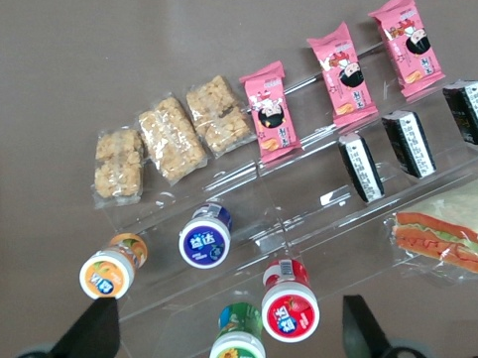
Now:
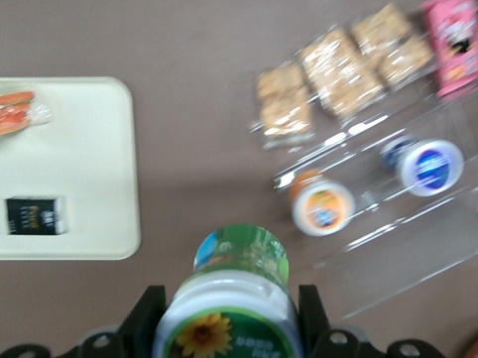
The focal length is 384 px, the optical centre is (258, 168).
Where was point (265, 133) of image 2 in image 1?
[96, 193]
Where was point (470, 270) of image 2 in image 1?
hidden
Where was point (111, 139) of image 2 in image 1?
out of view
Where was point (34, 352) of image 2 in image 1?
on the gripper
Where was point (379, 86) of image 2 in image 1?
[202, 154]
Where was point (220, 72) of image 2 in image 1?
[68, 133]
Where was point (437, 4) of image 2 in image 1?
[248, 81]
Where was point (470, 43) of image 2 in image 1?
[281, 118]
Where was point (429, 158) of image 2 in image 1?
[198, 235]
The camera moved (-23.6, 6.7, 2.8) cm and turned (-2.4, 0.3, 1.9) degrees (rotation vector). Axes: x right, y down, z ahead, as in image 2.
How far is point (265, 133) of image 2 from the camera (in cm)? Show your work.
Same point in image 1: (96, 193)
Lens distortion: small
With the camera's turn undone = (96, 193) rotated by (2.4, -0.3, -1.9) degrees = (95, 182)
Shift in x = 95 − 265 = -170 px
Pixels from centre = 95 − 258 = -163 px
Depth = (focal length × move right − pixels from centre × move ahead) ÷ shift = (384 × (-23.6) − (-163) × 2.8) ÷ (-170) = (-9062.4 − (-456.4)) ÷ (-170) = -8606 ÷ (-170) = 50.6 cm
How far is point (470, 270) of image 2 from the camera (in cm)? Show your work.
Same point in image 1: hidden, so can't triangulate
Depth ≈ 59.3 cm
